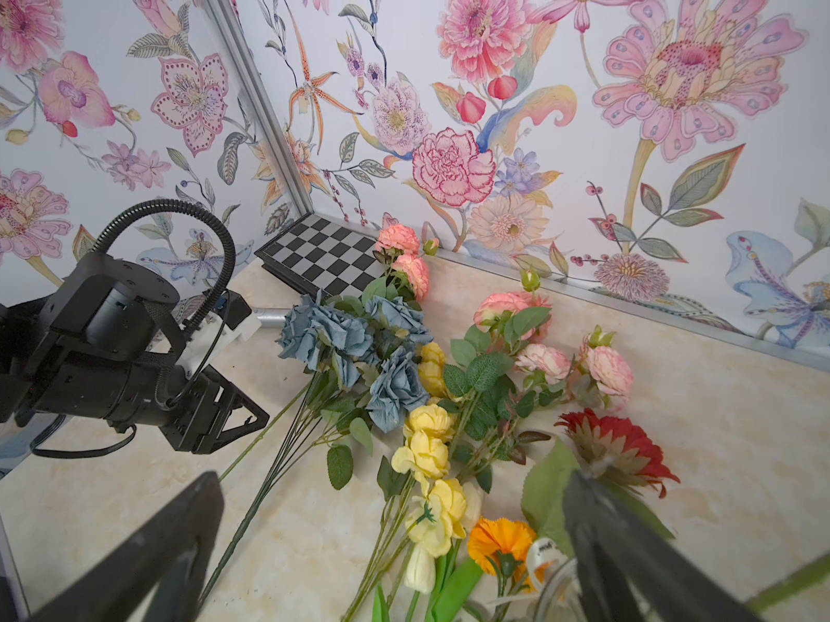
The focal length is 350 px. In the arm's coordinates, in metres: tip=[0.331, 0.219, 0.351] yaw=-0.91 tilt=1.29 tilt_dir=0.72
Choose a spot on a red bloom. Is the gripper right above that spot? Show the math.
Red bloom: at (616, 448)
Where the gripper would land: below the picture
Gap right in the picture ≈ 0.166 m
Gap up in the picture ≈ 0.122 m
Picture right, in the arm's axes = (cos(yaw), sin(yaw)) = (cos(-0.91), sin(-0.91)) = (0.614, -0.790)
Picture up, in the arm's axes = (-sin(yaw), cos(yaw)) = (0.790, 0.614)
Move = gap right × picture right + gap up × picture up = 0.166 × (0.614, -0.790) + 0.122 × (0.790, 0.614) = (0.198, -0.056) m
Target = tip + move = (0.331, 0.219) + (0.198, -0.056) = (0.529, 0.163) m
Distance to move = √(0.198² + (-0.056)²) = 0.206 m
Lined up (within 0.02 m)? 0.206 ≥ 0.02, so no
